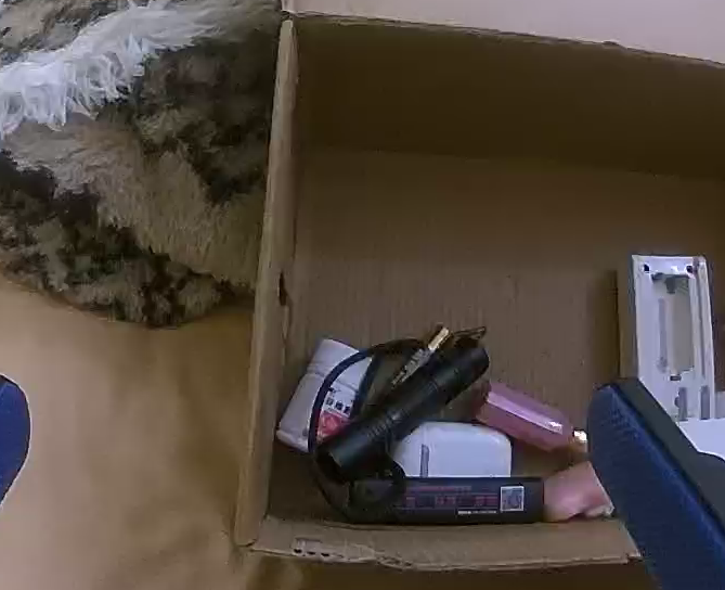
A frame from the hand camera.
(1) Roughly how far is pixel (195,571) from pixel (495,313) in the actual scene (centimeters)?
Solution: I get 17.1 centimeters.
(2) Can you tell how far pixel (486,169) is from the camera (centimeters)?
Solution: It's about 31.8 centimeters away.
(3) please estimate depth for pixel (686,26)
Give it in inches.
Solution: Approximately 9.5 inches.
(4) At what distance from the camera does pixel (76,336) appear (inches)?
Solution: 11.9 inches from the camera.
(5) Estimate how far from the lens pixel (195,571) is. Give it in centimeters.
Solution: 24.9 centimeters or so.
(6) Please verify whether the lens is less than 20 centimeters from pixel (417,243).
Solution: no
